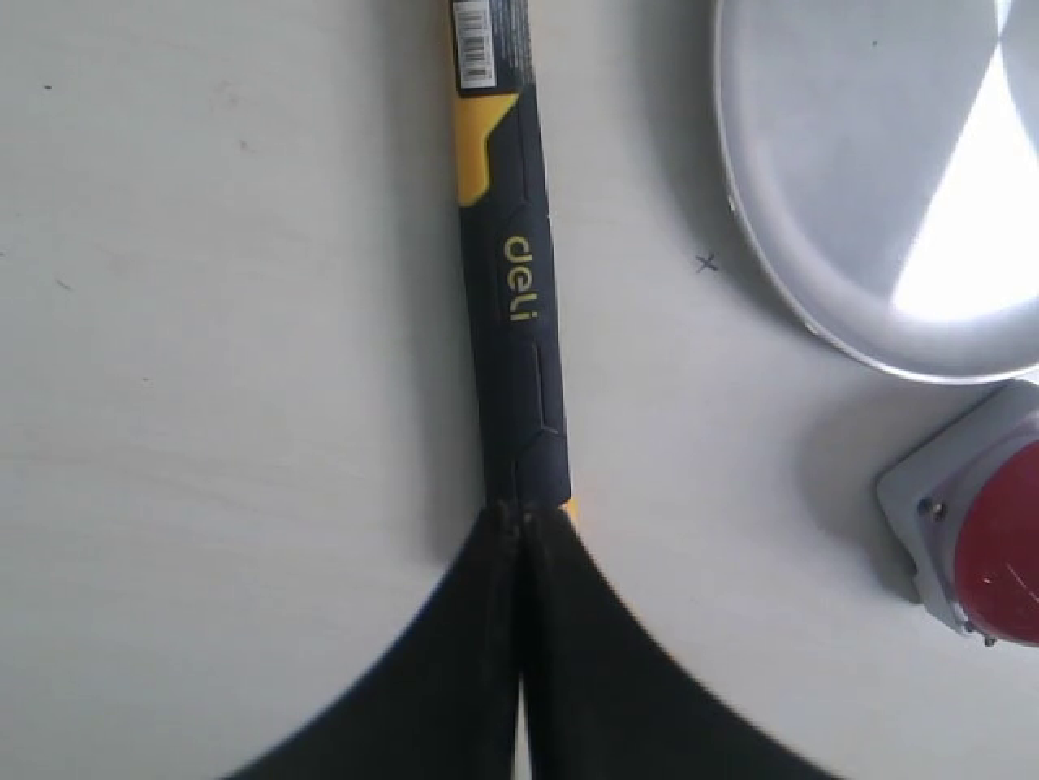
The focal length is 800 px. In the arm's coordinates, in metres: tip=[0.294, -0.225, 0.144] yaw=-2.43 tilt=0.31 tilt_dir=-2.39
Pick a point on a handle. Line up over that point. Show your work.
Handle: at (512, 293)
Where the gripper would land: (377, 295)
Gap right in the image ~ 0.038 m
Gap up in the image ~ 0.004 m
Image right, in the arm's axes = (cos(yaw), sin(yaw)) = (cos(-2.43), sin(-2.43)) = (-0.757, -0.653)
Image up, in the arm's axes = (-sin(yaw), cos(yaw)) = (0.653, -0.757)
Move = gap right * image right + gap up * image up = 0.038 * (-0.757, -0.653) + 0.004 * (0.653, -0.757) = (-0.026, -0.028) m
New position = tip + move = (0.294, -0.225) + (-0.026, -0.028) = (0.268, -0.253) m
Length of the move = sqrt((-0.026)**2 + (-0.028)**2) = 0.038 m
Lined up before the move (within 0.02 m)? 0.038 >= 0.02, so no
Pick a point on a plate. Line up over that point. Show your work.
Plate: at (877, 177)
Where the gripper would land: (377, 295)
Gap right in the image ~ 0.188 m
Gap up in the image ~ 0.031 m
Image right, in the arm's axes = (cos(yaw), sin(yaw)) = (cos(-2.43), sin(-2.43)) = (-0.757, -0.653)
Image up, in the arm's axes = (-sin(yaw), cos(yaw)) = (0.653, -0.757)
Move = gap right * image right + gap up * image up = 0.188 * (-0.757, -0.653) + 0.031 * (0.653, -0.757) = (-0.122, -0.146) m
New position = tip + move = (0.294, -0.225) + (-0.122, -0.146) = (0.172, -0.371) m
Length of the move = sqrt((-0.122)**2 + (-0.146)**2) = 0.190 m
Lined up before the move (within 0.02 m)? 0.190 >= 0.02, so no
